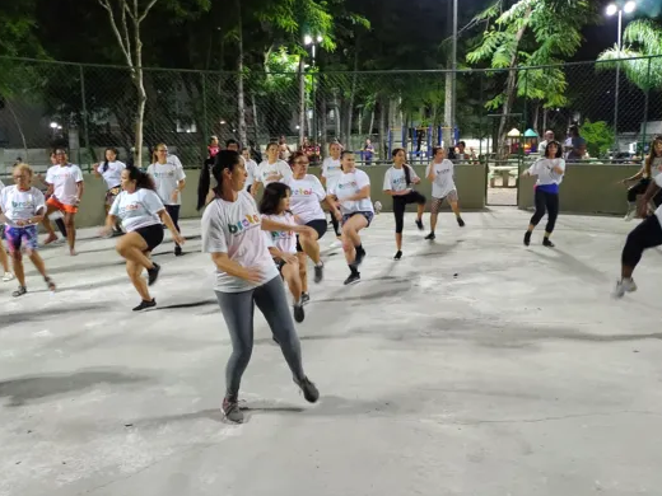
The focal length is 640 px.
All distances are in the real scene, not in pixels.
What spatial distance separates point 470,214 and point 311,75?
531cm

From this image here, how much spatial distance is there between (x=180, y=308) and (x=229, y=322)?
312 centimetres

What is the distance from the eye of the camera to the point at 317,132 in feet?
59.6

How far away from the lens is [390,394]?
448 centimetres

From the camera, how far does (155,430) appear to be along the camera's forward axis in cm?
404

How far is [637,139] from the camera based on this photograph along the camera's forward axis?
1404 cm

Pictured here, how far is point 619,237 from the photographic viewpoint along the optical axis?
11.1 m

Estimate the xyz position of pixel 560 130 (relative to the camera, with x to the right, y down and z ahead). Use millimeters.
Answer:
(9071, -4649, 25011)

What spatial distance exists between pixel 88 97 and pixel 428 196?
8020 mm

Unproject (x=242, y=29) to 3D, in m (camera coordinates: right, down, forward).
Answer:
(-2.92, -7.21, 21.07)

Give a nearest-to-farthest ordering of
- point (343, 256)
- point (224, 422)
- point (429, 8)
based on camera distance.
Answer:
1. point (224, 422)
2. point (343, 256)
3. point (429, 8)

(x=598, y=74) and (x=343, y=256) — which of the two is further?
(x=598, y=74)

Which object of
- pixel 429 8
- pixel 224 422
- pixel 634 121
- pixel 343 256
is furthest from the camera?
pixel 429 8

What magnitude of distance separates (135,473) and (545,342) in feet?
11.8

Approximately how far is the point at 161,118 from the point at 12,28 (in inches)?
249

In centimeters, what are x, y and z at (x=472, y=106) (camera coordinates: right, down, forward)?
(751, -750, 3356)

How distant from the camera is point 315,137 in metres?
17.8

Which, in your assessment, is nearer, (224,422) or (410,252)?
(224,422)

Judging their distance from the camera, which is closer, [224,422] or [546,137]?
[224,422]

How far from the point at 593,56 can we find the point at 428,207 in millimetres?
27325

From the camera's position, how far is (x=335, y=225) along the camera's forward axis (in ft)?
32.5

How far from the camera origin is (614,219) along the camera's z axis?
1336 centimetres

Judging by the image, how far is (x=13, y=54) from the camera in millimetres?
18465
